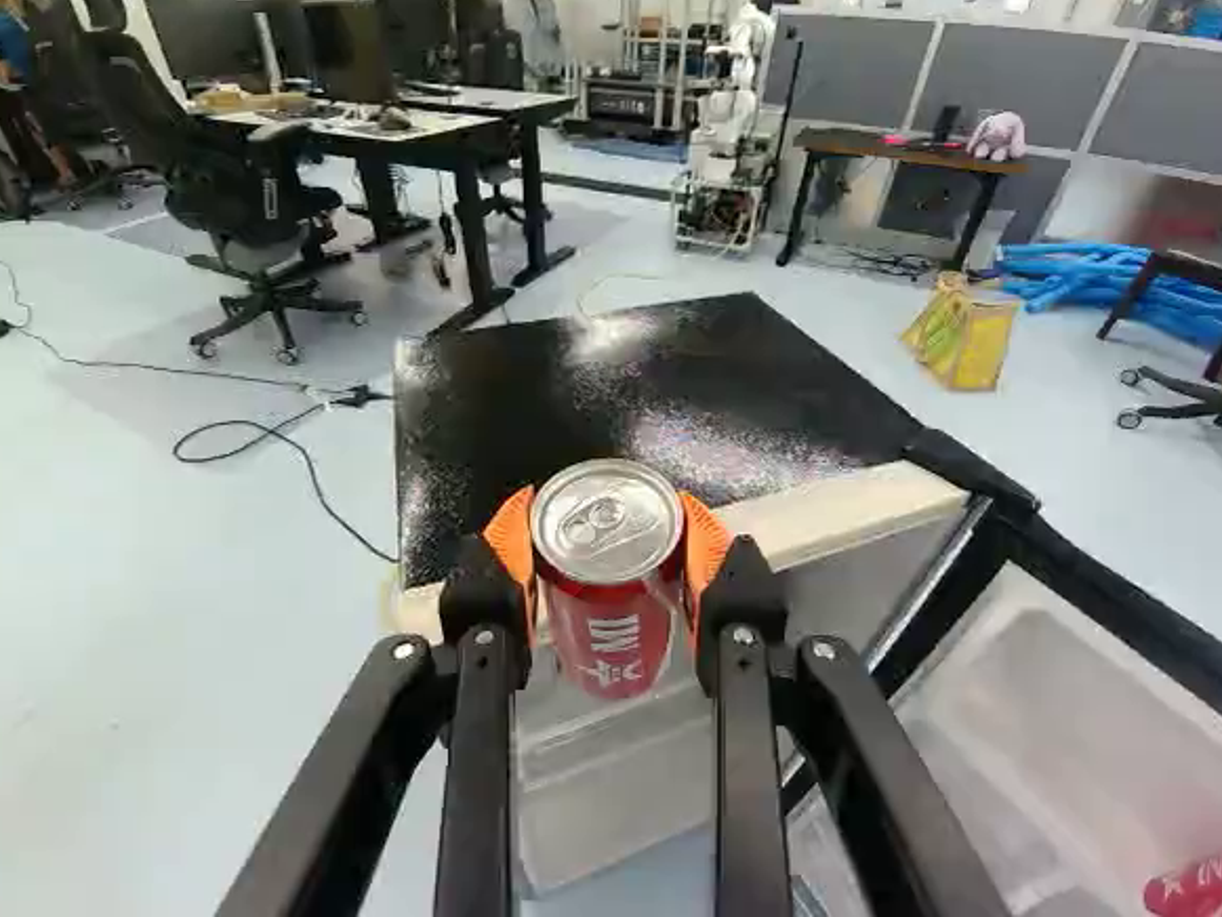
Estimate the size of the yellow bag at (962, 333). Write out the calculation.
Real span ≈ 37.9 cm
Endpoints: (919, 313), (1005, 354)
Span in pixels = √((1005 − 919)² + (354 − 313)²) = 95 px
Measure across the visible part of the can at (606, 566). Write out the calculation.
Real span ≈ 10.1 cm
Endpoints: (606, 459), (606, 697)
Span in pixels = 697 − 459 = 238 px
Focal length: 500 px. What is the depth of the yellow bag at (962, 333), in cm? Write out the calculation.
Depth = focal length × real span / span in pixels = 500 × 37.9 / 95 = 199.5 cm
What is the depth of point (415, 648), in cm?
12.5
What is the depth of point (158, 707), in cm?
97.4
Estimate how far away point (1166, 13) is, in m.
2.206
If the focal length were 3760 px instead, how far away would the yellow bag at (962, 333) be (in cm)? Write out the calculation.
Depth = focal length × real span / span in pixels = 3760 × 37.9 / 95 = 1500.0 cm
